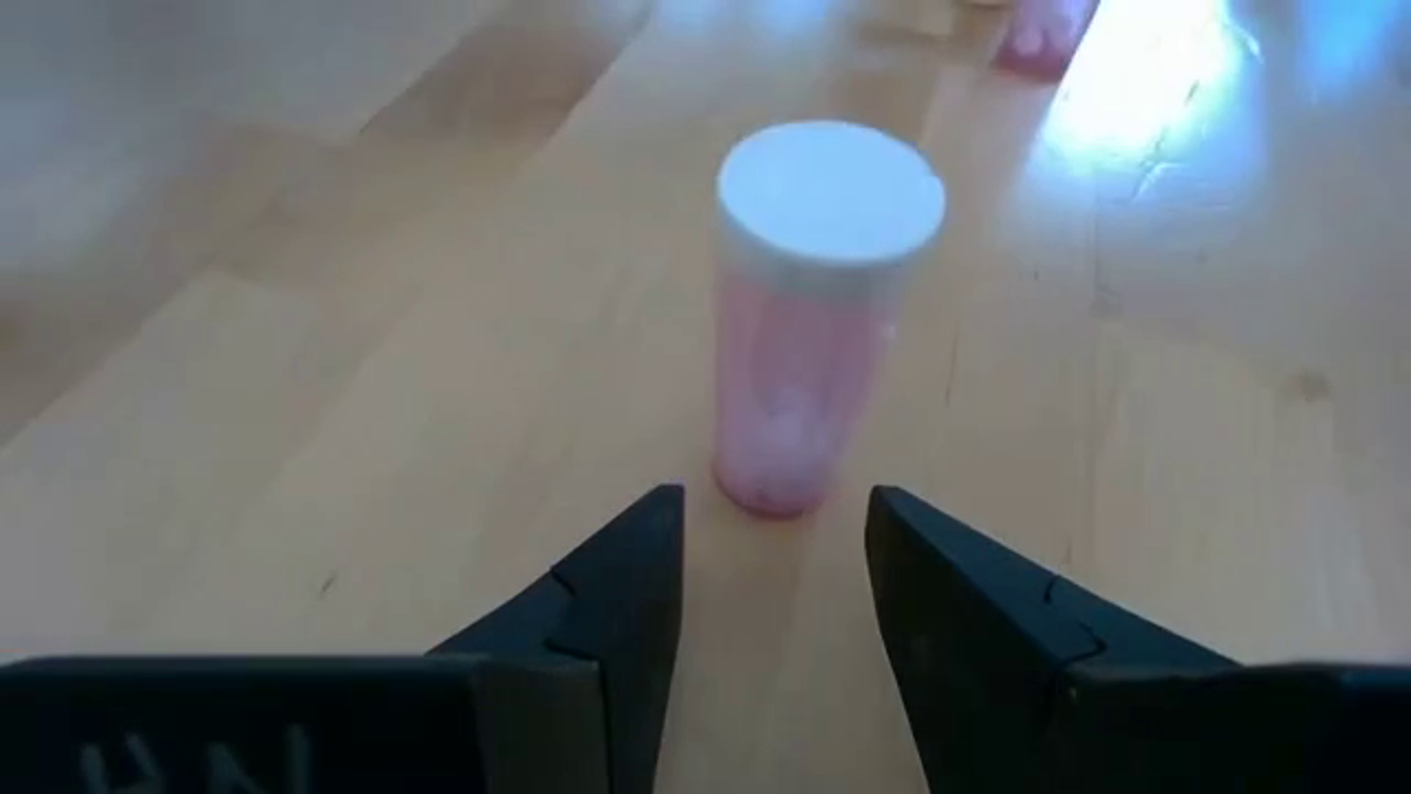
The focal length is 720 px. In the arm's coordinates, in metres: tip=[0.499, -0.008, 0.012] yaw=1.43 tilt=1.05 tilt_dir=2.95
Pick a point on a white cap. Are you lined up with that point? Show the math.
White cap: pixel (832, 192)
Going straight down, the gripper lands at: (766, 565)
Error right in the image ≈ 0.001 m
Error up in the image ≈ 0.015 m
Image right, in the arm's axes = (cos(yaw), sin(yaw)) = (cos(1.43), sin(1.43)) = (0.140, 0.990)
Image up, in the arm's axes = (-sin(yaw), cos(yaw)) = (-0.990, 0.140)
Move = error right * image right + error up * image up = 0.001 * (0.140, 0.990) + 0.015 * (-0.990, 0.140) = (-0.015, 0.003) m
Target = tip + move = (0.499, -0.008) + (-0.015, 0.003) = (0.484, -0.005) m
Length of the move = sqrt((-0.015)^2 + 0.003^2) = 0.015 m
Lined up (within 0.02 m)? 0.015 < 0.02, so yes
